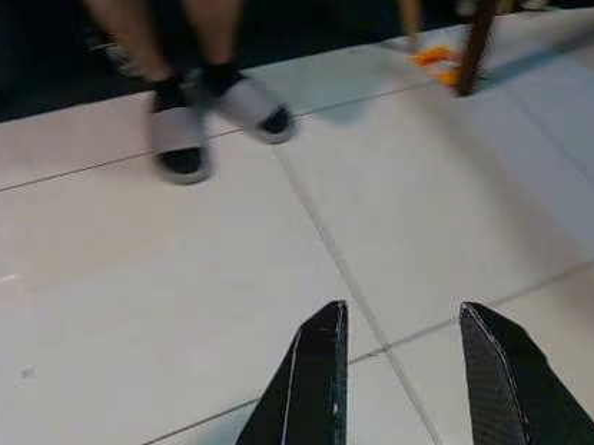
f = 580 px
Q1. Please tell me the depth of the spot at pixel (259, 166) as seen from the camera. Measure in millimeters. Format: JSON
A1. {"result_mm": 1135}

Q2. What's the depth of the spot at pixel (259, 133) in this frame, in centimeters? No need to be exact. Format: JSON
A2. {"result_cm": 117}

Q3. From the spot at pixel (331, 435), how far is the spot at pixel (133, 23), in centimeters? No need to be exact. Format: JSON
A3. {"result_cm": 103}

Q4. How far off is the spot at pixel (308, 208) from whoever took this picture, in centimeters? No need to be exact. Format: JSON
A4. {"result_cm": 107}

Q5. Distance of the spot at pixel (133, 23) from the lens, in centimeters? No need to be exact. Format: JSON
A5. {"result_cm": 101}

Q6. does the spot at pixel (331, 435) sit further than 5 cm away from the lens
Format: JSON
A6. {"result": true}

